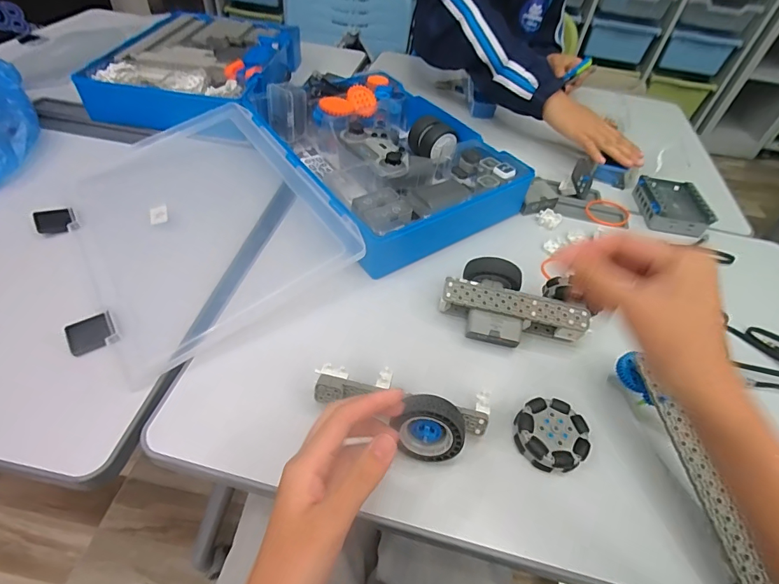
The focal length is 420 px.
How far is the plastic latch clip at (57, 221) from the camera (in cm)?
48.6
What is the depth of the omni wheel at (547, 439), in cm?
37.6
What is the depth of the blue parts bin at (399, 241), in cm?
60.2
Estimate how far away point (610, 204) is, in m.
0.62
